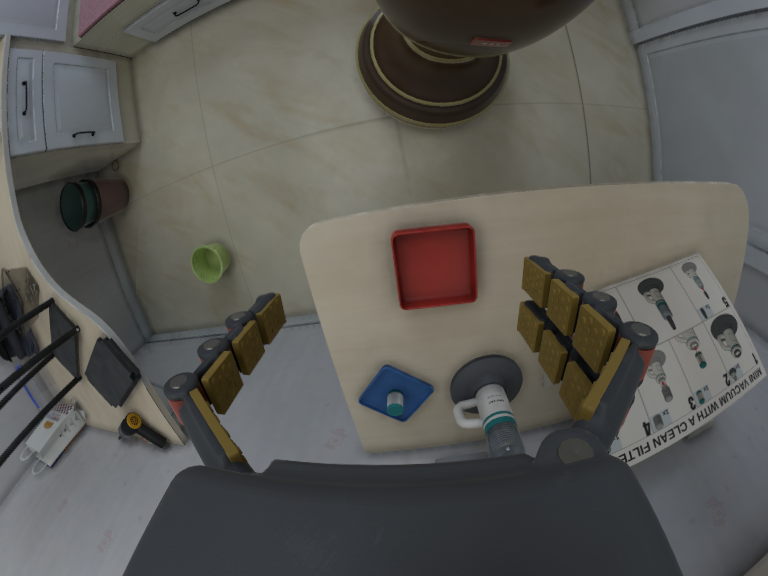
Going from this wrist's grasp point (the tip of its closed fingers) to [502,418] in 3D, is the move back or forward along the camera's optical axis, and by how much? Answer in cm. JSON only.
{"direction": "forward", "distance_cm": 27.8}

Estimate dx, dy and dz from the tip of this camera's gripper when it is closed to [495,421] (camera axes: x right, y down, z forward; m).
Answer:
(0.167, 0.204, 0.279)

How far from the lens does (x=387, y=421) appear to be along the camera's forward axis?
24.29 inches

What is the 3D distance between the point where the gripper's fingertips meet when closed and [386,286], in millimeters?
329

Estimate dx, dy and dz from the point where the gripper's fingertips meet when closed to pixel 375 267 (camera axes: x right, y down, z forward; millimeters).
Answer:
(-22, -39, 317)

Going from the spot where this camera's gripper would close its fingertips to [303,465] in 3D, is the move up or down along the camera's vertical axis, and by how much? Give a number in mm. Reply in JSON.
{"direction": "down", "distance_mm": 28}

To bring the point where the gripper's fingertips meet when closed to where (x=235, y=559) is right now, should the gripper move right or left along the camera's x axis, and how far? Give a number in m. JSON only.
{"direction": "left", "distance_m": 0.031}

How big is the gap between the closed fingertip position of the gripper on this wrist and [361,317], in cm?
35.9

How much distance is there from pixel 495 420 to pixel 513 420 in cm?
3.1

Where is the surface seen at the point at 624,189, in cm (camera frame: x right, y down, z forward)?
(40.7, -16.7, 40.8)

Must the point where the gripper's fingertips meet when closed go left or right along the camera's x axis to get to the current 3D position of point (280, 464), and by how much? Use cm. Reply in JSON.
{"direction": "left", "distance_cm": 3.0}

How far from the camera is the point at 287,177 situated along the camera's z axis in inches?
46.34

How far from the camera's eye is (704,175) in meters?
0.720

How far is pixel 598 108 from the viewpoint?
97.5 centimetres

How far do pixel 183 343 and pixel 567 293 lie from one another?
5.611 ft

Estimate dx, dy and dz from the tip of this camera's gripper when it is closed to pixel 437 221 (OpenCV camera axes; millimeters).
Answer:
(69, -105, 285)

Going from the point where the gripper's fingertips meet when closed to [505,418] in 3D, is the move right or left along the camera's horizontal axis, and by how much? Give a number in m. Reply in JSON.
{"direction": "right", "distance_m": 0.183}

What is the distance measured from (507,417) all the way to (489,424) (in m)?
0.031

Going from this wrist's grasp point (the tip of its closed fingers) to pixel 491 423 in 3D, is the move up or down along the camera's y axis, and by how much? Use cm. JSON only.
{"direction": "down", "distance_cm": 20.8}

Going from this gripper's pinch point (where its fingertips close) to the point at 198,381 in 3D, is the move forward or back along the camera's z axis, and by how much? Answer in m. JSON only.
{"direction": "back", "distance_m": 0.070}
